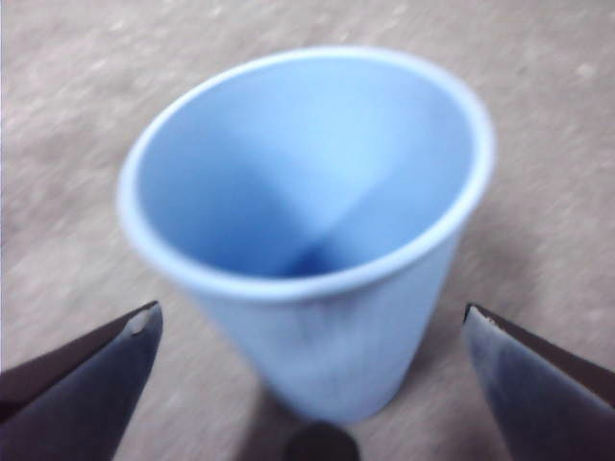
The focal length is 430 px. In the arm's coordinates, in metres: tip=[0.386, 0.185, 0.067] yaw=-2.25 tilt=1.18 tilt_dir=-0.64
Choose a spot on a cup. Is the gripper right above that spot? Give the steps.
Cup: at (304, 191)
Spot straight below the gripper: (325, 391)
Error right in the picture ~ -0.003 m
Error up in the picture ~ 0.037 m
Picture right, in the arm's axes = (cos(yaw), sin(yaw)) = (cos(-2.25), sin(-2.25)) = (-0.628, -0.778)
Picture up, in the arm's axes = (-sin(yaw), cos(yaw)) = (0.778, -0.628)
Move = error right * picture right + error up * picture up = -0.003 * (-0.628, -0.778) + 0.037 * (0.778, -0.628) = (0.031, -0.021) m
Goal = tip + move = (0.386, 0.185) + (0.031, -0.021) = (0.417, 0.164) m
Length of the move = sqrt(0.031**2 + (-0.021)**2) = 0.037 m
Lined up (within 0.02 m)? 0.037 >= 0.02, so no
